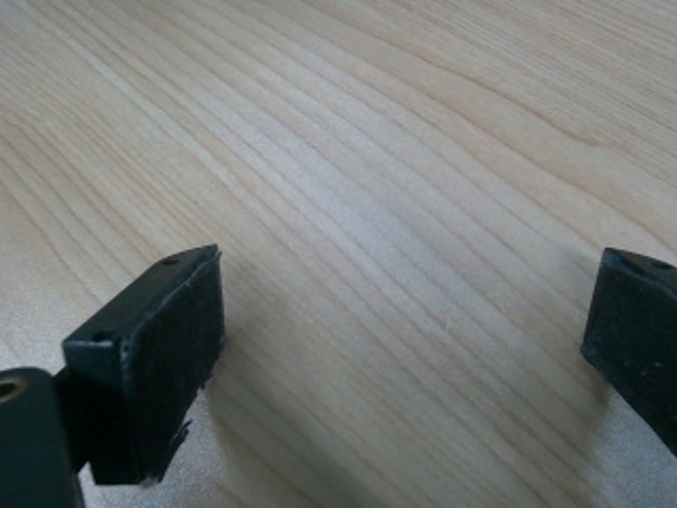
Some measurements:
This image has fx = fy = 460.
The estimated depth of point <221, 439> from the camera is 9 cm.
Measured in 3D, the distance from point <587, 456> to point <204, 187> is 11 cm.
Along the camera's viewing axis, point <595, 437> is 9 cm out.
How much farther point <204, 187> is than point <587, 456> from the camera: 3 cm.
